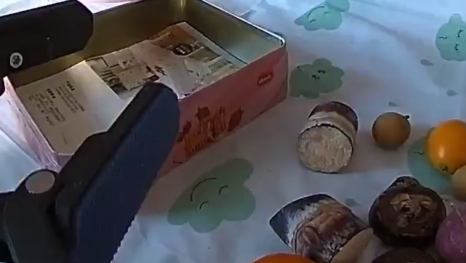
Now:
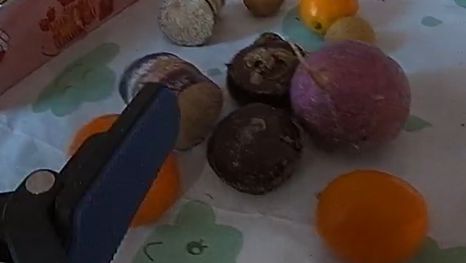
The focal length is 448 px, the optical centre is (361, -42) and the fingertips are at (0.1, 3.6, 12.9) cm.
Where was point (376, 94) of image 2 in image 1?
out of view
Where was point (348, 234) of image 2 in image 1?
out of view
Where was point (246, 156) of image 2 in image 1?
out of view
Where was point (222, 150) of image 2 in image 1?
out of view
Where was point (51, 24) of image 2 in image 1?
[185, 136]
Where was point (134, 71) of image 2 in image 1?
[295, 211]
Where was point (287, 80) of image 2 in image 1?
[432, 227]
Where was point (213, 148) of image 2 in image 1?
out of view
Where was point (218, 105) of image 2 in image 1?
[366, 242]
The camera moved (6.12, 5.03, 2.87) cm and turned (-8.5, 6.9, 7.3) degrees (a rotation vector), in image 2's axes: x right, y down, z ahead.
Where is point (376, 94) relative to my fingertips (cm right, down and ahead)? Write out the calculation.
In image 1: out of view, so can't triangulate
Estimated depth ≈ 17.0 cm
Right of the camera = (x − centre x) × depth ÷ focal length = (376 − 361) × 17.0 ÷ 448 = 0.6 cm
Down from the camera = (y − centre y) × depth ÷ focal length = (94 − (-42)) × 17.0 ÷ 448 = 5.2 cm
Offset = (right, down, depth) − fingertips = (0.6, 5.2, 17.0) − (0.1, 3.6, 12.9) = (0.5, 1.6, 4.1) cm
Is that point where the fingertips would close? no
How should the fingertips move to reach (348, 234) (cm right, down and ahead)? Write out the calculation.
In image 1: out of view, so can't triangulate
Estimated depth ≈ 13.0 cm
Right of the camera ≈ -0.4 cm
Down from the camera ≈ 9.3 cm
Offset = (right, down, depth) − fingertips = (-0.4, 9.3, 13.0) − (0.1, 3.6, 12.9) = (-0.5, 5.7, 0.1) cm
Is that point where the fingertips would close? no
